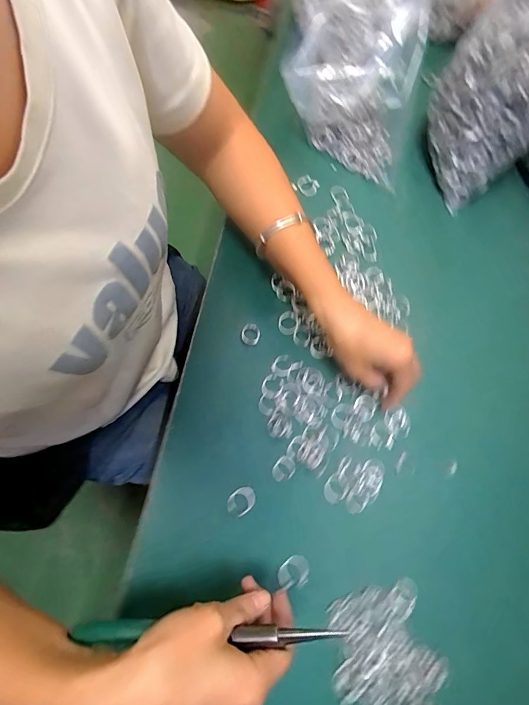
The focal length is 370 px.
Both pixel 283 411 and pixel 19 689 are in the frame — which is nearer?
pixel 19 689

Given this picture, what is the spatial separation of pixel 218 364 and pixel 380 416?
0.185m

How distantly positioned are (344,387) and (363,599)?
0.201 meters

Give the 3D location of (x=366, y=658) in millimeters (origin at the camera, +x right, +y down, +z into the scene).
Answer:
(91, 272, 324)

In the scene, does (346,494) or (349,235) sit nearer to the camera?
(346,494)

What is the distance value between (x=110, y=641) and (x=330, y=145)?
1.860 feet

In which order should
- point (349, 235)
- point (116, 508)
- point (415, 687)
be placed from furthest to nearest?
point (116, 508) → point (349, 235) → point (415, 687)

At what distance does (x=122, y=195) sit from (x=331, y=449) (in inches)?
11.71

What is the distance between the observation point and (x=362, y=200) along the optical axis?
497mm

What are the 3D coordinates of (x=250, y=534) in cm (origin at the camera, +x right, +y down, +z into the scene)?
(-1.3, 17.0, 34.0)

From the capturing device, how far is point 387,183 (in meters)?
0.501

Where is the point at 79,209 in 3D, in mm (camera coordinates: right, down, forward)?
(-104, -80, 204)

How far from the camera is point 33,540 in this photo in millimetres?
899

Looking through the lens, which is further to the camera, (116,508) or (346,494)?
(116,508)

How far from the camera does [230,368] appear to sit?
394mm

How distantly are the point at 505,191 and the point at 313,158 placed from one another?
294 millimetres

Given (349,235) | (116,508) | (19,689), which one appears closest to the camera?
(19,689)

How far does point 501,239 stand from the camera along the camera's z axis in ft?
1.738

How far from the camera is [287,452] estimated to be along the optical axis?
37.4 centimetres

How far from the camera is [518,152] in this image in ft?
1.555

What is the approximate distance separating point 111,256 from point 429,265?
1.464 feet

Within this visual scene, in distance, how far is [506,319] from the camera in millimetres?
510

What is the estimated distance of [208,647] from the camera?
0.689ft
